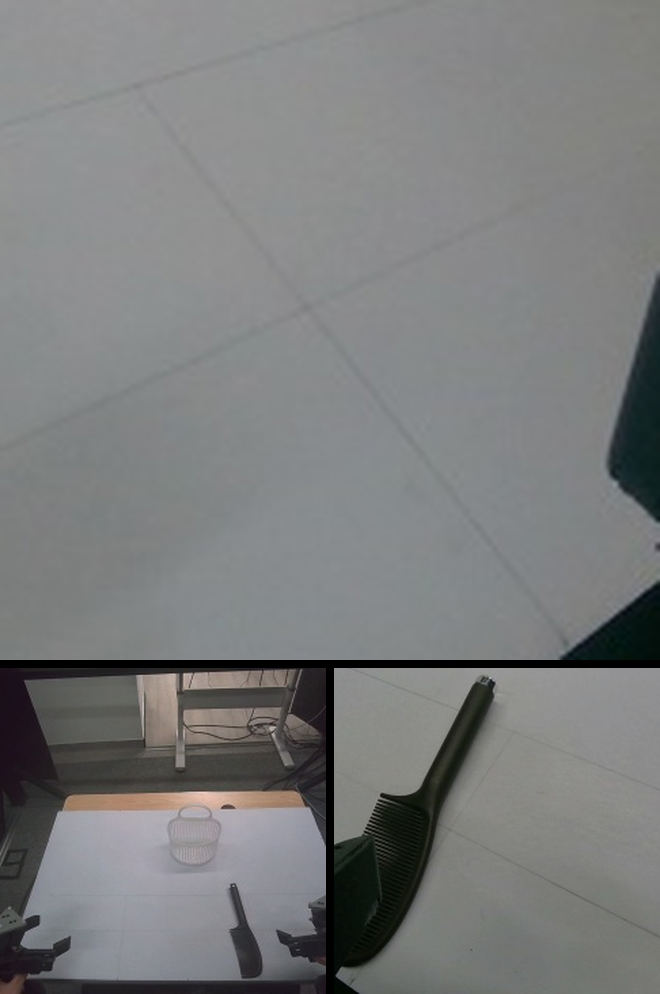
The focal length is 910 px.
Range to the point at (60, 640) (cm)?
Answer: 18.4 centimeters
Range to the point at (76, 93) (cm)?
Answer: 27.4 centimeters
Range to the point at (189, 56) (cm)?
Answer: 30.2 centimeters
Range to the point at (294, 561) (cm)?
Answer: 21.6 centimeters
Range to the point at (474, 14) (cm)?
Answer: 36.8 centimeters
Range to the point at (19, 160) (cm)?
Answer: 25.2 centimeters
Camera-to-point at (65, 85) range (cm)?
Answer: 27.4 centimeters
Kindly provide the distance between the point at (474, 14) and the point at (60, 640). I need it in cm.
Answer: 28.2 centimeters
